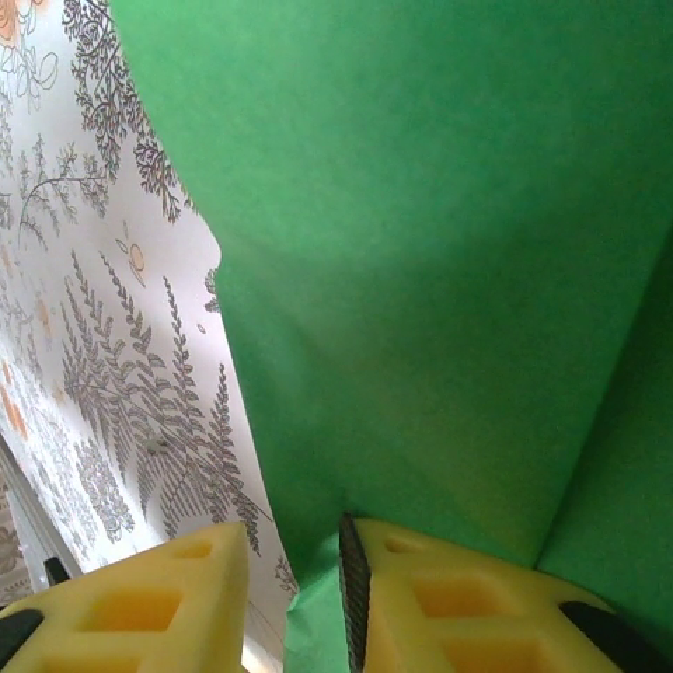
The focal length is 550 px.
### Is the green sheet located at <436, 188> less than 9.2 centimeters from the gripper's fingertips? Return a boolean.
true

### How much must you move, and which ways, to put your fingers on the green paper located at <645, 532>?
right 3.5 centimeters, up 2.9 centimeters, back 2.7 centimeters

